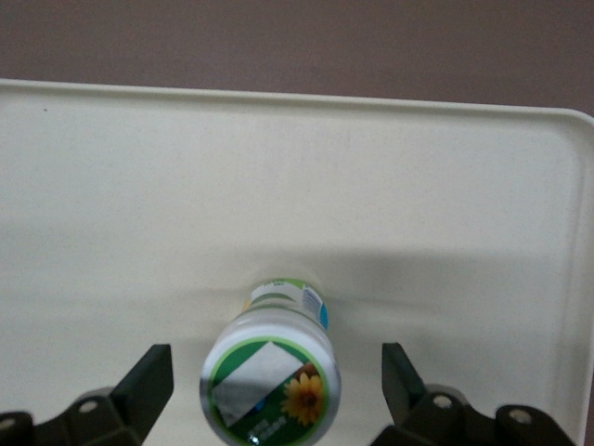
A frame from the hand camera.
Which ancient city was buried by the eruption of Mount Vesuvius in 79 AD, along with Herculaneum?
Pompeii

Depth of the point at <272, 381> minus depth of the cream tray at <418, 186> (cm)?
-7.9 cm.

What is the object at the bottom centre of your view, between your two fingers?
A small plastic bottle or tub

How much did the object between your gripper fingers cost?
Can't tell from the photo

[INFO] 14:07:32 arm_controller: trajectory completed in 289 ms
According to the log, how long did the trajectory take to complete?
289 ms

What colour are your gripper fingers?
Black

